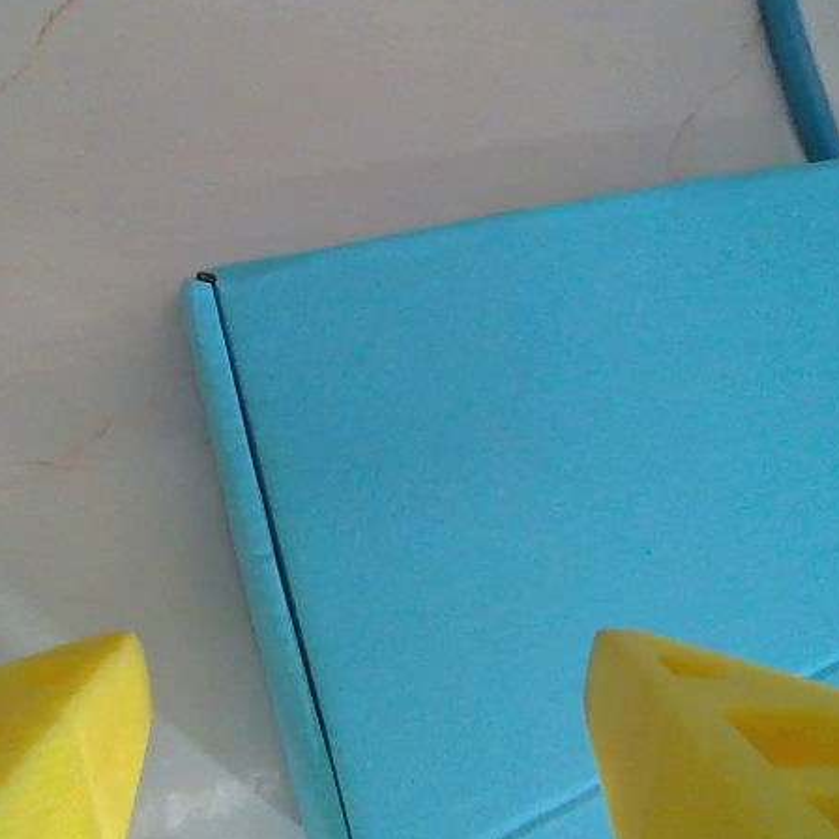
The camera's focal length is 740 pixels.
### Left or right: where is the box at pixel (579, 491) relative to the jaws?
right

### From the camera, how far is the box at pixel (579, 491)?
It's roughly 15.9 cm from the lens.

